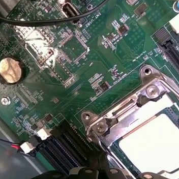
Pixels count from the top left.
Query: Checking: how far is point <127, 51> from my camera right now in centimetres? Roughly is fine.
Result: 14 cm
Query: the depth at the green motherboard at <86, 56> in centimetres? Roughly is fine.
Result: 15 cm
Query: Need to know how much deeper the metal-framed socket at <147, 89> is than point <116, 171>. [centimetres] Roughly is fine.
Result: 3 cm
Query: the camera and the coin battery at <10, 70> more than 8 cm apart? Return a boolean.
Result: true
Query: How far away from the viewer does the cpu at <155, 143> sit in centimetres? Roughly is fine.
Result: 15 cm
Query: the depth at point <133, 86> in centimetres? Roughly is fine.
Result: 15 cm
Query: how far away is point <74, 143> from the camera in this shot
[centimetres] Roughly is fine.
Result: 16 cm
